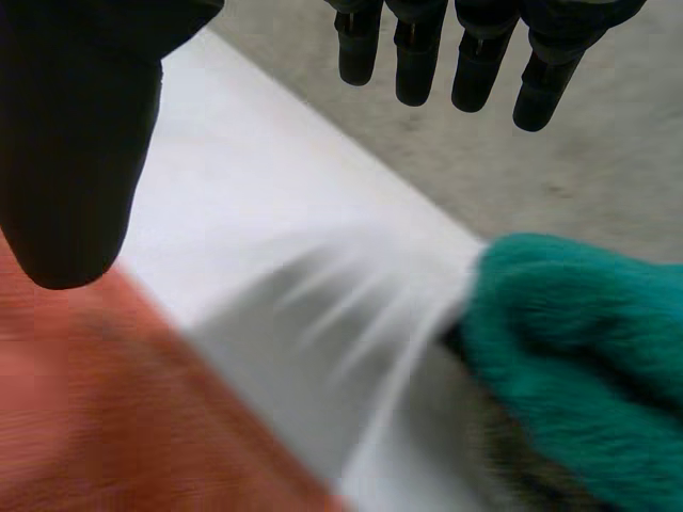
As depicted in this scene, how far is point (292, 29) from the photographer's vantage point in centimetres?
62.3

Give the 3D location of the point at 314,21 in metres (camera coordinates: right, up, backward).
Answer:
(-0.034, 0.334, -0.605)

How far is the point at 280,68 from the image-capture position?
0.649 m

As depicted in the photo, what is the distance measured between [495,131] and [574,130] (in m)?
0.091

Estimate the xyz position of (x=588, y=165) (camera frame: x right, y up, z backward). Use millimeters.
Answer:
(305, 105, -507)

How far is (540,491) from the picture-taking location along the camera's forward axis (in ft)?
0.572

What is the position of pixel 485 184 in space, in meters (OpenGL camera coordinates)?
(0.199, 0.092, -0.566)

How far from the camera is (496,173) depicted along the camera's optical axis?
556mm

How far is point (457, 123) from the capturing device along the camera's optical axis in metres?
0.559

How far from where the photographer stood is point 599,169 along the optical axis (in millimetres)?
503

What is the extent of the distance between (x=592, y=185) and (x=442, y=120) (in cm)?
20.4

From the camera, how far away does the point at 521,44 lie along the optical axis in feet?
1.651

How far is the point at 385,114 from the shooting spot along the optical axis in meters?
0.598

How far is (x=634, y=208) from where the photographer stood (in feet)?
1.647

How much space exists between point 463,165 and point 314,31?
292 millimetres
